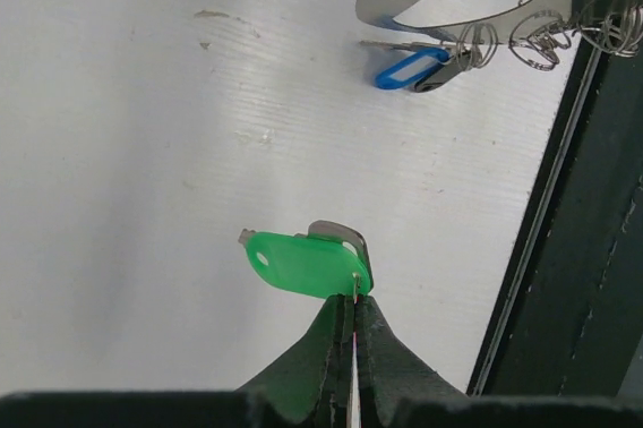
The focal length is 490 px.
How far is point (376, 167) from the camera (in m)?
0.32
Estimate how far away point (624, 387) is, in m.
0.43
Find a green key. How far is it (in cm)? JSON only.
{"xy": [309, 265], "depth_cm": 14.5}
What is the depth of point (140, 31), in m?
0.26
